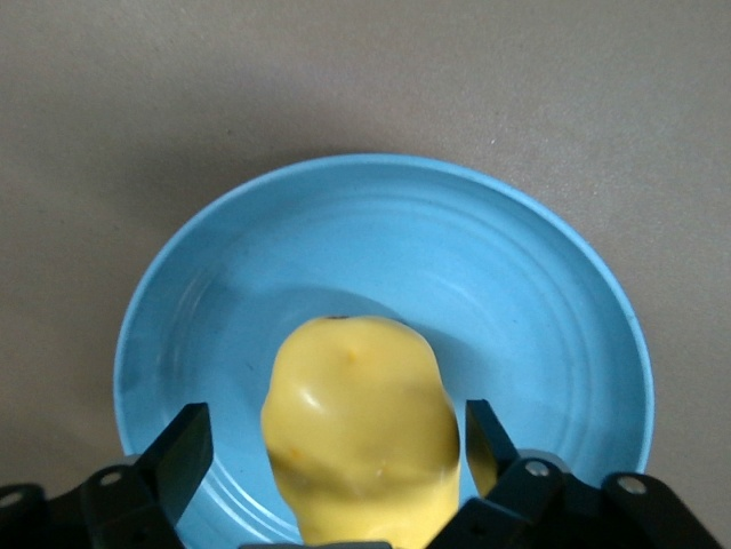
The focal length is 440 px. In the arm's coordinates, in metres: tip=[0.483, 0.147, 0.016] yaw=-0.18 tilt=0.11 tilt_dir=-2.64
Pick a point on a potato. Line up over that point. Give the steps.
Potato: pixel (360, 440)
Where the gripper would land: (339, 437)
Offset right in the picture ≈ 0.011 m
Offset up in the picture ≈ 0.017 m
Picture right, in the arm's axes = (cos(yaw), sin(yaw)) = (cos(-0.18), sin(-0.18)) = (0.984, -0.179)
Picture up, in the arm's axes = (-sin(yaw), cos(yaw)) = (0.179, 0.984)
Move = offset right * picture right + offset up * picture up = 0.011 * (0.984, -0.179) + 0.017 * (0.179, 0.984) = (0.014, 0.015) m
New position = tip + move = (0.483, 0.147) + (0.014, 0.015) = (0.497, 0.162) m
Length of the move = sqrt(0.014^2 + 0.015^2) = 0.021 m
Lined up already (within 0.02 m)? 0.021 >= 0.02, so no
